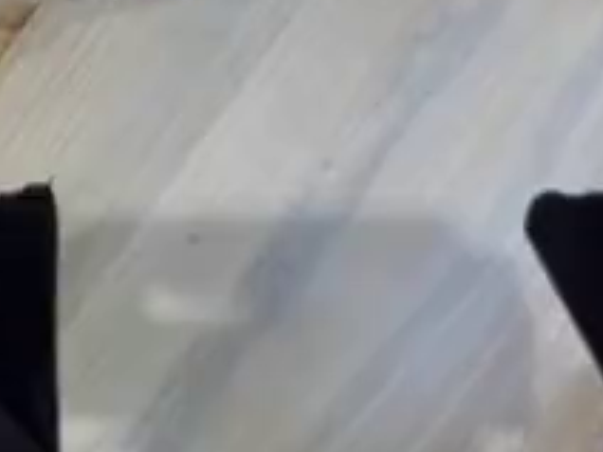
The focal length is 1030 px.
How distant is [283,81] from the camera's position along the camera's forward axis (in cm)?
44.1

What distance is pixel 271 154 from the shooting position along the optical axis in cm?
43.9

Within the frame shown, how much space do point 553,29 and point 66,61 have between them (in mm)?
200

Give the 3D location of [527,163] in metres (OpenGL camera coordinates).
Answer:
(0.088, 0.026, -0.449)

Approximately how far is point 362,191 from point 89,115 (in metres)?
0.117

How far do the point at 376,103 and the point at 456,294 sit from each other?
0.271ft

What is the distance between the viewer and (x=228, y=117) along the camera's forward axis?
438 mm

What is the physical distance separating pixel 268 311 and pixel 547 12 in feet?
0.550

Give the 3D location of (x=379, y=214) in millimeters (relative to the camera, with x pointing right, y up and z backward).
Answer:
(30, 5, -441)

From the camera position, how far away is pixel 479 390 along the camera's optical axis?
442mm

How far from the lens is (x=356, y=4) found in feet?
1.463

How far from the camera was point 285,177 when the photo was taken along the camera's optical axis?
43.9 centimetres

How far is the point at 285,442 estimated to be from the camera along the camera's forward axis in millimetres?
433

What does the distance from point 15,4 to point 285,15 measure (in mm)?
116

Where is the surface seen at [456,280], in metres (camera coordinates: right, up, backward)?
(0.059, -0.021, -0.443)

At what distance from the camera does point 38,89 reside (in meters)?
0.430

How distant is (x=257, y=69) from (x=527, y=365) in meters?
0.158

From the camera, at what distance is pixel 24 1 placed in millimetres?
431
